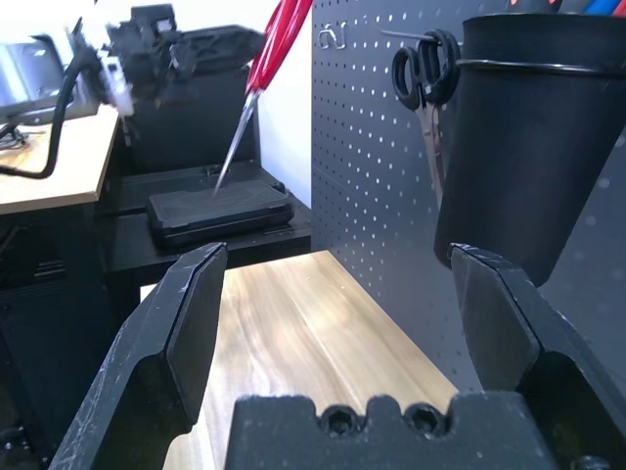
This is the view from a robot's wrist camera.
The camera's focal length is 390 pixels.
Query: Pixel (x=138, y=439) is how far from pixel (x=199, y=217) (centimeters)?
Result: 84.1 cm
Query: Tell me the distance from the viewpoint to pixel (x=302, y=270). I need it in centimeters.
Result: 58.7 cm
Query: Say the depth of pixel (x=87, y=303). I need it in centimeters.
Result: 77.0 cm
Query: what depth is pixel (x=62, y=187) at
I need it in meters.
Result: 0.571 m
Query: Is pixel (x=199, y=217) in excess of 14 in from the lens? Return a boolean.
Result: true
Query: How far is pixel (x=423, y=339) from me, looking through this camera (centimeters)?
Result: 42.1 cm
